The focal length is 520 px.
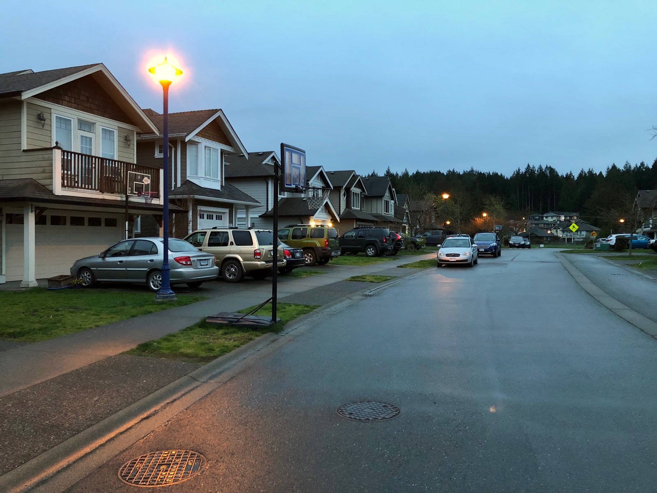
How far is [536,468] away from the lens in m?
3.94

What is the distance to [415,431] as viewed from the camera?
469cm

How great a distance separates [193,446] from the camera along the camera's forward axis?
14.7 ft

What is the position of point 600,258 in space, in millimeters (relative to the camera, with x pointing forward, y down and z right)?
(33438, 772, 17354)

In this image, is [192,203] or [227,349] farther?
[192,203]

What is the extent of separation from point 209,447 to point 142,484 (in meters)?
0.71

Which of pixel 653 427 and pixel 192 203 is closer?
pixel 653 427

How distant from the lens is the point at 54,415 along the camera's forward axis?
5.04 m

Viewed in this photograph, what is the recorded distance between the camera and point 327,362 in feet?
23.5

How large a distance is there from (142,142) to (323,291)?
51.0 ft

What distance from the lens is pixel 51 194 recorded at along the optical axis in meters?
14.7

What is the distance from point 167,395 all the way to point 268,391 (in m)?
1.11

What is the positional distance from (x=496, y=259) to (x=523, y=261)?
2.29 m

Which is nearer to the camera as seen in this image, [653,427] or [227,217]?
[653,427]

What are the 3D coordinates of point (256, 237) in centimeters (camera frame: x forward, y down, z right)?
(1698, -29, -232)

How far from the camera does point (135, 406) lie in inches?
209

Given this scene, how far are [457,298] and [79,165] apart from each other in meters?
11.6

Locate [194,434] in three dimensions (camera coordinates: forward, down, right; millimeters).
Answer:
(4734, 1698, -1209)

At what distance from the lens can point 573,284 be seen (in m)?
17.0

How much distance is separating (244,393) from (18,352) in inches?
148

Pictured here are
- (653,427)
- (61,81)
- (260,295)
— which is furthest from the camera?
(61,81)

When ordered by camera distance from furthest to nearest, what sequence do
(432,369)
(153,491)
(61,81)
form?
(61,81), (432,369), (153,491)

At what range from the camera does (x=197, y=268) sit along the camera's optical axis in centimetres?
1398
